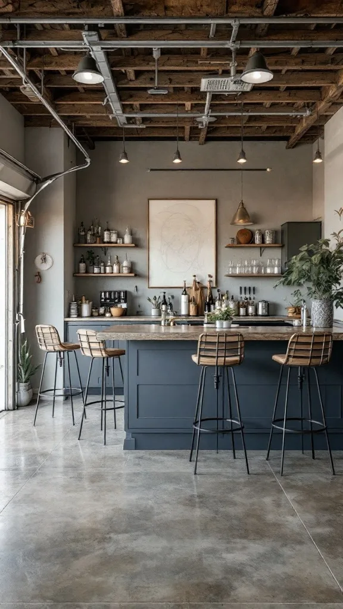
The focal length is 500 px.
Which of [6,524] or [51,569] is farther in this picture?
[6,524]

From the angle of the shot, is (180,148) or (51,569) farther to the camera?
(180,148)

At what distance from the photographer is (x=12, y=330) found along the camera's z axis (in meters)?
6.41

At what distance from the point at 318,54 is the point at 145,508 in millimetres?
4497

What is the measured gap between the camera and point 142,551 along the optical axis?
287 centimetres

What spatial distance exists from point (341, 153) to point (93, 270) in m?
3.94

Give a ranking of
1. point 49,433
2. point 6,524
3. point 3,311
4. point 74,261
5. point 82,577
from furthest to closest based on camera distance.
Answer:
1. point 74,261
2. point 3,311
3. point 49,433
4. point 6,524
5. point 82,577

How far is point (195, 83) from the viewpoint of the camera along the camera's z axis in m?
5.42

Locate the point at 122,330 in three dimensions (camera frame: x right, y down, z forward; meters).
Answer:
(-0.46, 0.24, 4.72)

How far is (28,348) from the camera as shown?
6602 mm

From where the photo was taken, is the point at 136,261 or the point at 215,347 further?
the point at 136,261

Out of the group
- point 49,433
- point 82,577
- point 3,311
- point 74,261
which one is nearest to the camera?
point 82,577

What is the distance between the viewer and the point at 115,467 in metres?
4.28

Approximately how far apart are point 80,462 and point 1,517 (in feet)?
3.66

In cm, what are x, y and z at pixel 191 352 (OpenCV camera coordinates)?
(19, 46, 474)

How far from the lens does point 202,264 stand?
7898 mm

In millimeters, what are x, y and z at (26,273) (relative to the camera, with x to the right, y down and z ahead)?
(-1982, -427, 6875)

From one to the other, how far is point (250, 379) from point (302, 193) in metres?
4.22

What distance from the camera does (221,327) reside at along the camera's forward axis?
4.96 meters

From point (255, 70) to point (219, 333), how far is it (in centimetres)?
205

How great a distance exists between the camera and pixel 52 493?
370 centimetres

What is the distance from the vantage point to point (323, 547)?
2920mm

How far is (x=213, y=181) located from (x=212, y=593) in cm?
641
